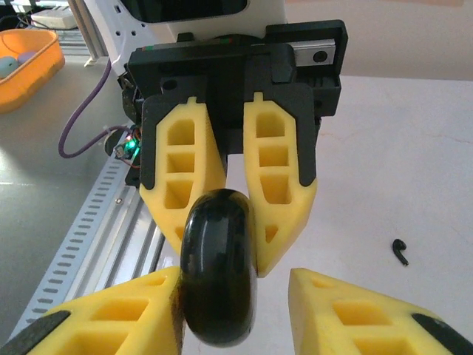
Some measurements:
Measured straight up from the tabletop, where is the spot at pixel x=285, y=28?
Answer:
approx. 0.285 meters
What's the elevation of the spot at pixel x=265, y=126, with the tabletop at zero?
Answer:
approx. 0.265 meters
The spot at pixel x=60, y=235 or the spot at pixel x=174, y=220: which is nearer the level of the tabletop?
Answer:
the spot at pixel x=60, y=235
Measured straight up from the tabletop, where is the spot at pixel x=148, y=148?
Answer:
approx. 0.262 meters
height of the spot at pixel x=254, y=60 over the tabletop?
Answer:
approx. 0.280 meters
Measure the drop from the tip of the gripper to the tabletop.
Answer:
approx. 0.245 meters
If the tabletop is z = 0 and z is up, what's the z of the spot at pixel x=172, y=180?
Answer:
approx. 0.257 meters
